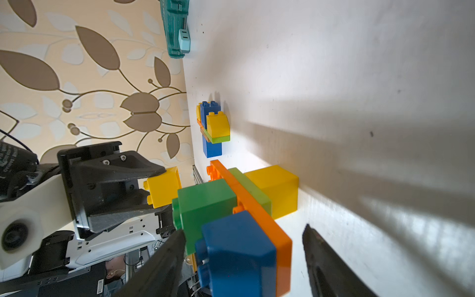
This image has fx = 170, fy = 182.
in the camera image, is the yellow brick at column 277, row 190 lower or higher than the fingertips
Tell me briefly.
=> The yellow brick at column 277, row 190 is higher in the camera image.
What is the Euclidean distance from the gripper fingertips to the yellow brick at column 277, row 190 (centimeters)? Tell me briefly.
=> My estimate: 4.9 centimetres.
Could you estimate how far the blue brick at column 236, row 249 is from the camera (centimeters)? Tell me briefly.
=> Estimated at 7.5 centimetres.
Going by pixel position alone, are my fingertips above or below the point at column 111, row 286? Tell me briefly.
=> In the camera image, the fingertips are above the point at column 111, row 286.
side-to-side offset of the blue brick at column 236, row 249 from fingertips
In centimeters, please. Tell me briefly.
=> 0.2 centimetres to the left or so.
